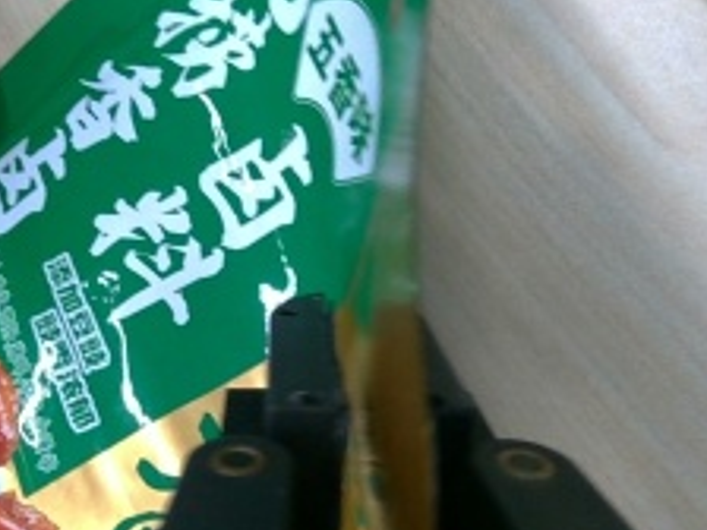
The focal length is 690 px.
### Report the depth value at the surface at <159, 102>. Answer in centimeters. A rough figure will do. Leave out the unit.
14

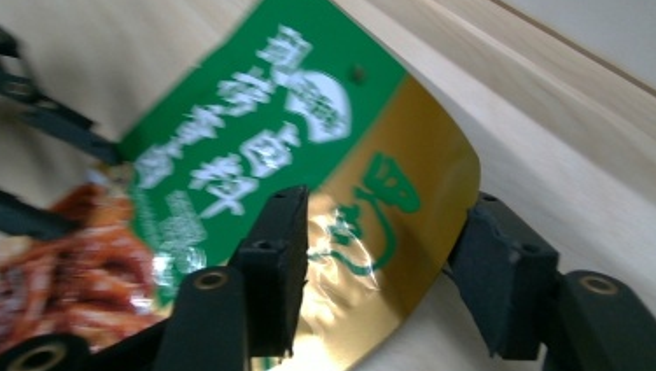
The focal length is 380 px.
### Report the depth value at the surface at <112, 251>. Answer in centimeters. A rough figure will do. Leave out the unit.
17

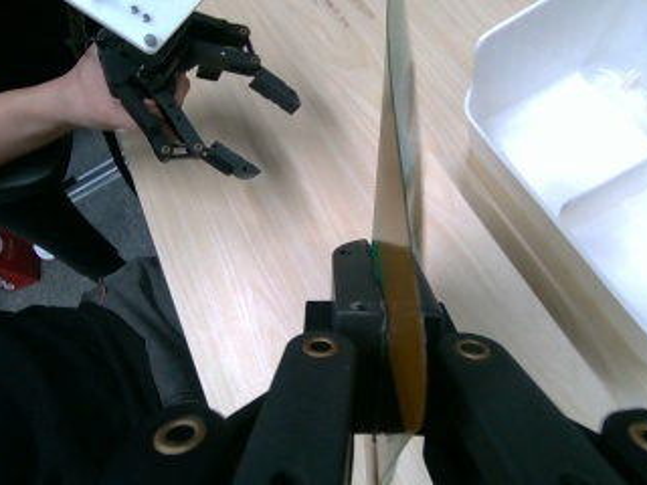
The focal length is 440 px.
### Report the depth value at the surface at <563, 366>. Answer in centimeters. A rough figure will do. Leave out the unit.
28

